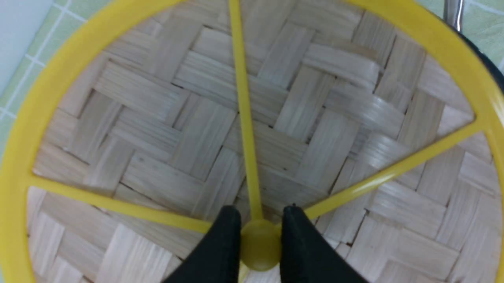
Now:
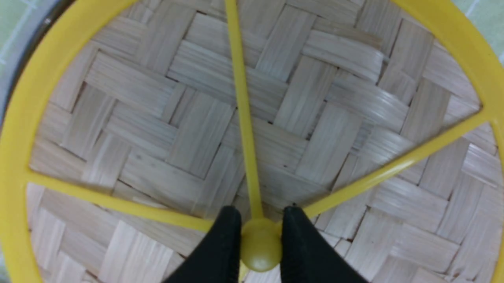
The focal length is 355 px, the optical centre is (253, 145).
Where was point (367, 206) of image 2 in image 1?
[366, 210]
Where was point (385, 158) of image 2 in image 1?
[383, 163]
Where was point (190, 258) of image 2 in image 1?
on the gripper
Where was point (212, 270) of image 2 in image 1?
on the gripper
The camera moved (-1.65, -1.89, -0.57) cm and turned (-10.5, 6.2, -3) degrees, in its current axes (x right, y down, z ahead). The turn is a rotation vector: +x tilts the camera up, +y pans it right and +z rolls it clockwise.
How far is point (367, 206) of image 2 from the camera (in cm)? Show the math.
Match in image 1: (366, 210)
Lens distortion: small
Without the rotation = (366, 210) rotated by (10.5, -6.2, 3) degrees = (322, 148)
Parallax in y = 148 - 206 = -58 px
Pixels from centre = 148 - 145 = 3 px
Depth = (focal length * move down - pixels from centre * move ahead) / parallax = (355 * (-1.89) - 3 * (-0.57)) / (-58) = (-670.95 - (-1.71)) / (-58) = -669.24 / (-58) = 11.5 cm
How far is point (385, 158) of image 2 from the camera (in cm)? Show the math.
Match in image 1: (383, 163)
Lens distortion: small
Without the rotation = (383, 163) rotated by (10.5, -6.2, 3) degrees = (342, 104)
Parallax in y = 104 - 158 = -54 px
Pixels from centre = 104 - 145 = -41 px
Depth = (focal length * move down - pixels from centre * move ahead) / parallax = (355 * (-1.89) - (-41) * (-0.57)) / (-54) = (-670.95 - 23.37) / (-54) = -694.32 / (-54) = 12.9 cm
